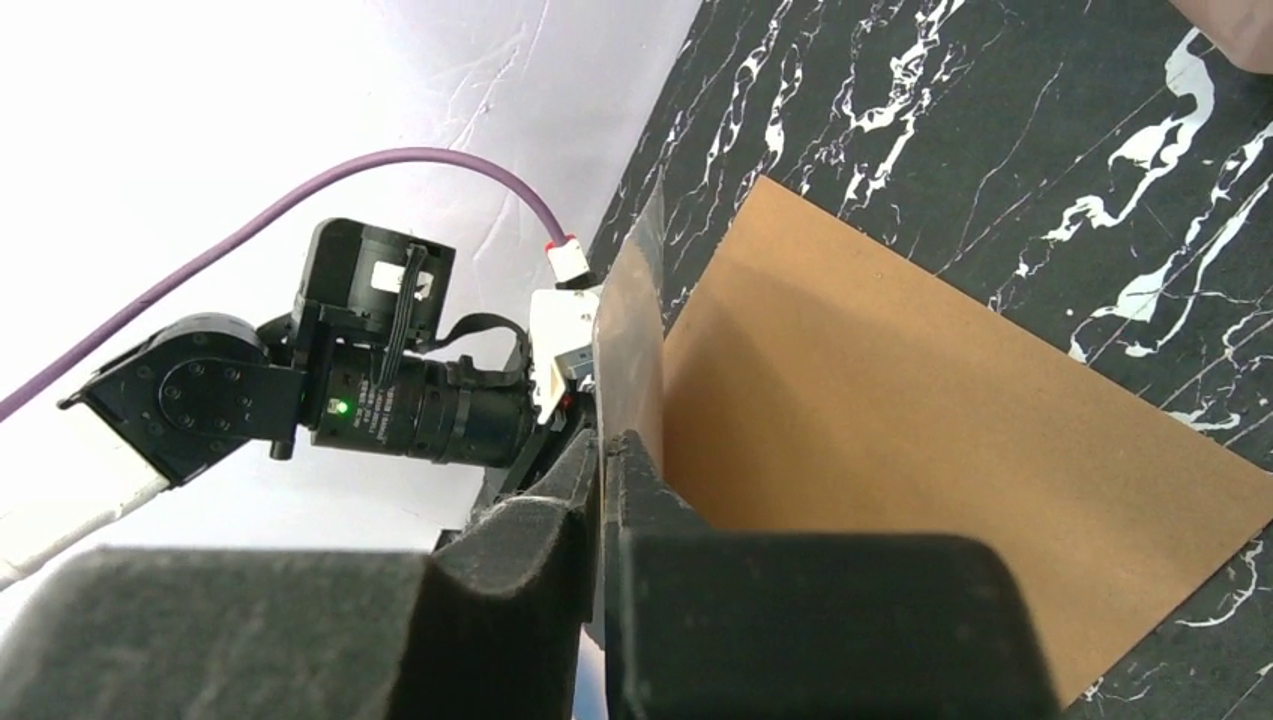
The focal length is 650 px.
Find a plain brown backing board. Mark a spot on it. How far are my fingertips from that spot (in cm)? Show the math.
Where the fingertips would meet: at (603, 444), depth ≈ 14.9 cm
Plain brown backing board: at (872, 411), depth ≈ 31.4 cm
Ahead = object depth - fingertip depth = 31.4 - 14.9 = 16.5 cm
Right of the fingertips ≈ 12.2 cm
Down from the fingertips ≈ 0.4 cm
Straight-line distance = √(ahead² + right² + down²) = √(16.5² + 12.2² + 0.4²) = 20.5 cm
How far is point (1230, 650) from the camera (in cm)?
19.4
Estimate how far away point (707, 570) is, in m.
0.033
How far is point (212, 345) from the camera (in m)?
0.291
